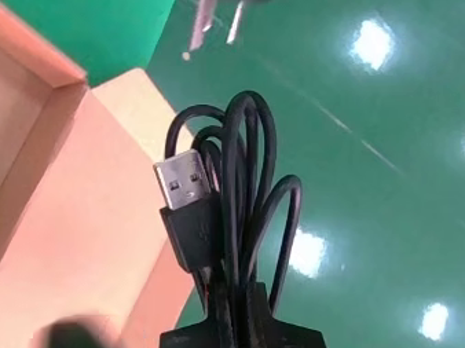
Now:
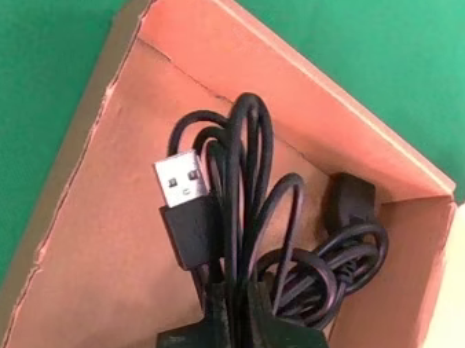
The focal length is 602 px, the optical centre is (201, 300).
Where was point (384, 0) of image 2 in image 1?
out of view
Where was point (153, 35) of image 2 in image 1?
out of view
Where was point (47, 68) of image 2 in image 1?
out of view
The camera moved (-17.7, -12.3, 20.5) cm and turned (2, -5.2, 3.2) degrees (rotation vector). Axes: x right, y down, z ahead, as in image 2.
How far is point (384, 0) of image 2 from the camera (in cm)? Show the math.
In image 1: out of view, so can't triangulate
Depth: about 33.8 cm
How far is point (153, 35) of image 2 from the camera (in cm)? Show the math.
In image 1: out of view, so can't triangulate
Depth: about 24.7 cm
